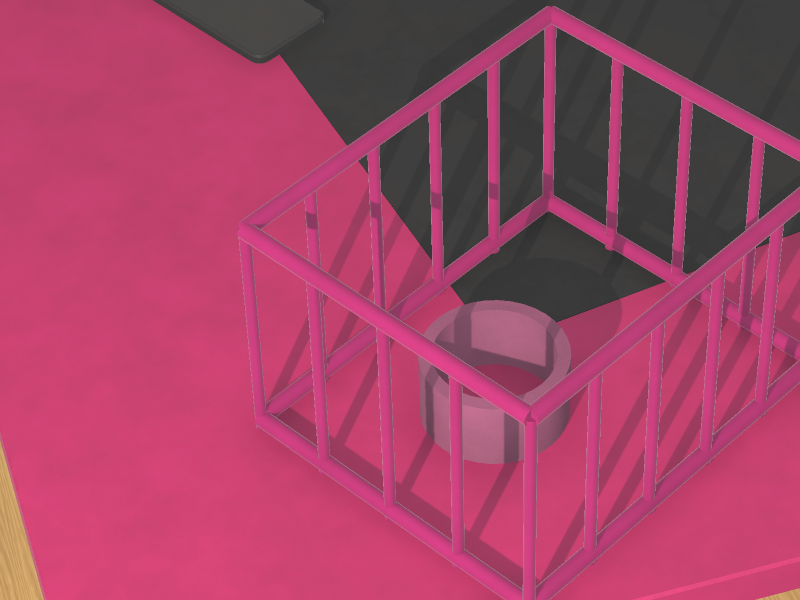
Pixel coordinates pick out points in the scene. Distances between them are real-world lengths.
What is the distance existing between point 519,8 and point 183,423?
45.9cm

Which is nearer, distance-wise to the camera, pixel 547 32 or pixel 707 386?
pixel 707 386

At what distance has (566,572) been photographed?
158.0cm

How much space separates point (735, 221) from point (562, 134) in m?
0.143

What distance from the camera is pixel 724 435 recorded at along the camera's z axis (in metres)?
1.654

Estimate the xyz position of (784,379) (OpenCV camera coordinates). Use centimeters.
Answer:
(23.6, 4.9, 168.5)

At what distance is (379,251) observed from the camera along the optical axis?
66.32 inches

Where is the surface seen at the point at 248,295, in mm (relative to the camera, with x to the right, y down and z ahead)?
(-89, -3, 1603)

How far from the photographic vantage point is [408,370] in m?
1.718

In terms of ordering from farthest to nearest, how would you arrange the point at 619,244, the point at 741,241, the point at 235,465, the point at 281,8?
the point at 281,8
the point at 619,244
the point at 235,465
the point at 741,241

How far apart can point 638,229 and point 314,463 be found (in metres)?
0.296

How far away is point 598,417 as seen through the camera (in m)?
1.512

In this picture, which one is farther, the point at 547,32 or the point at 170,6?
the point at 170,6

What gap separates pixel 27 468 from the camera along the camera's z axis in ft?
5.469

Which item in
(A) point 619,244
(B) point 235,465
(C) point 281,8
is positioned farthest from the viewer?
(C) point 281,8

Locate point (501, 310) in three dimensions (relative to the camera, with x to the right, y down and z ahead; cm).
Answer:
(6.2, 0.6, 168.5)

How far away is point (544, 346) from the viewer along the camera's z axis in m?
1.684

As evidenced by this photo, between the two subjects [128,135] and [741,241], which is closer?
[741,241]

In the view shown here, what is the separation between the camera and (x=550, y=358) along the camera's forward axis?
168.3 centimetres

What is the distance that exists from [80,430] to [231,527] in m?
0.126

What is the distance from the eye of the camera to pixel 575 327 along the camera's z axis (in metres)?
1.742

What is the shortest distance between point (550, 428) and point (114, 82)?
1.512ft

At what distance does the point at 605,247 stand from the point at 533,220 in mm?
51
